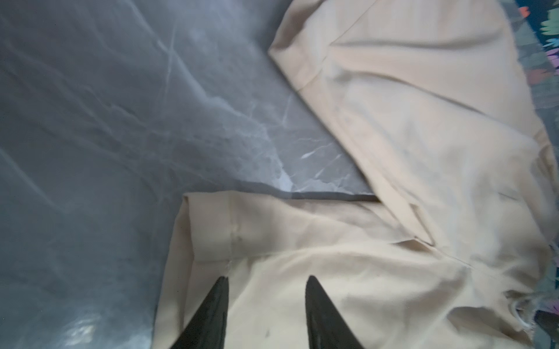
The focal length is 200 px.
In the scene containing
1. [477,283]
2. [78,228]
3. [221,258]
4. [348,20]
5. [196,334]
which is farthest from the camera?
[477,283]

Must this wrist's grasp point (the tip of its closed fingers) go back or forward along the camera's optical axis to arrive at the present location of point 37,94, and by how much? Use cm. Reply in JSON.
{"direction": "back", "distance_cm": 1.8}

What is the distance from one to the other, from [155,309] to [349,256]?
0.124 meters

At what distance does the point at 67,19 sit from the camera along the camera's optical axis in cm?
8.0

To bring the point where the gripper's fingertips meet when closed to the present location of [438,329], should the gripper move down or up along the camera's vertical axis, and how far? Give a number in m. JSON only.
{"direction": "down", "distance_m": 0.083}

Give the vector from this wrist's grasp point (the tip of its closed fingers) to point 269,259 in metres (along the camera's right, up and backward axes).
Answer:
(0.001, 0.004, -0.024)

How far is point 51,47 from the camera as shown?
0.078m

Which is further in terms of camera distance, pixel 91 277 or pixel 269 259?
pixel 269 259

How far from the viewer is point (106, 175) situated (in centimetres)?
8.6

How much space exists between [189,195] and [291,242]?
0.067 metres

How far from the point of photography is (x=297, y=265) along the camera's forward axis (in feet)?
0.417

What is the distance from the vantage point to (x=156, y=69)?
0.306 ft

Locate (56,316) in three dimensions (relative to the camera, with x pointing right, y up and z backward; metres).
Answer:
(-0.087, -0.054, -0.080)

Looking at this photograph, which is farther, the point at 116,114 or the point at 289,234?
the point at 289,234

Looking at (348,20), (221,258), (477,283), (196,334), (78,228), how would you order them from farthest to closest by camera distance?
(477,283), (348,20), (221,258), (78,228), (196,334)

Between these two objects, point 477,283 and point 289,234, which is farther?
point 477,283

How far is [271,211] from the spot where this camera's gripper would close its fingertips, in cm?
4.0

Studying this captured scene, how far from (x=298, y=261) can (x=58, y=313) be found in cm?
11.7

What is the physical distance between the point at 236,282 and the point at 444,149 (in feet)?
0.715

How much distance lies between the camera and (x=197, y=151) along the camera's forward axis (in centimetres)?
10.2

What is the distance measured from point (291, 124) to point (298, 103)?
0.55 inches

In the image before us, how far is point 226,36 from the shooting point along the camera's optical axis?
10.7 centimetres

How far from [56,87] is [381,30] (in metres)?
0.201

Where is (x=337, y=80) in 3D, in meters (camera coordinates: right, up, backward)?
(0.048, 0.063, -0.137)

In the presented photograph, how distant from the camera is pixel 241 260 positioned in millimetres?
111

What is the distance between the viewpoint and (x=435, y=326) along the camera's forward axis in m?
0.176

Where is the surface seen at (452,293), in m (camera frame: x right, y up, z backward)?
(0.176, -0.104, -0.185)
